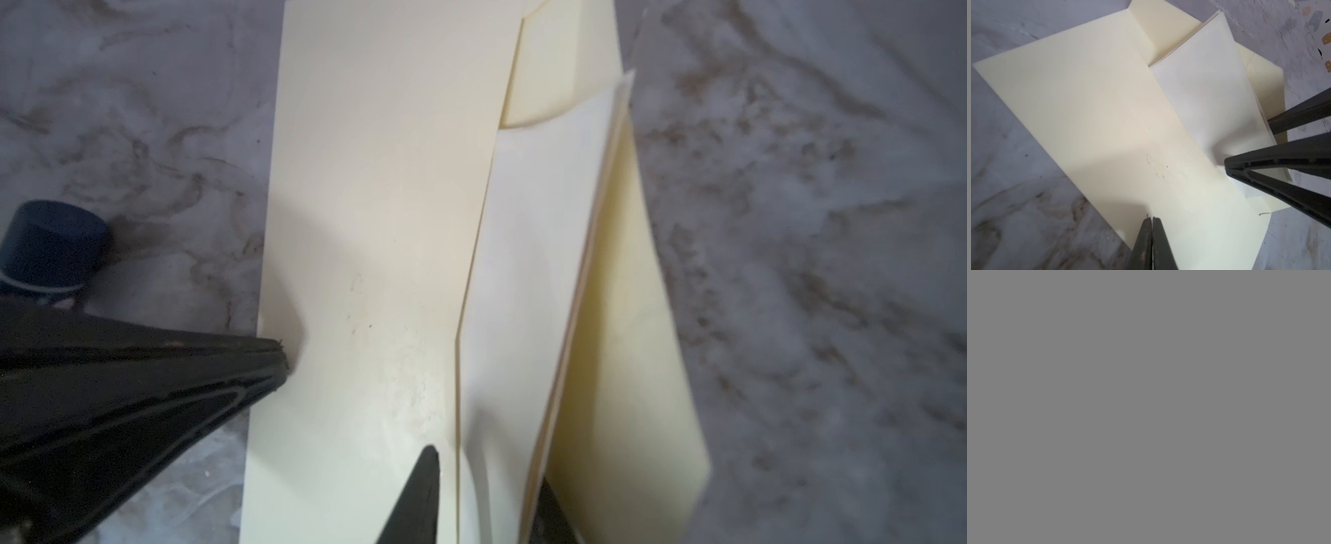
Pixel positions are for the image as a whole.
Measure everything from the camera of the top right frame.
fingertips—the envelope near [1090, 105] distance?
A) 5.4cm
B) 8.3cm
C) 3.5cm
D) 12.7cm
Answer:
B) 8.3cm
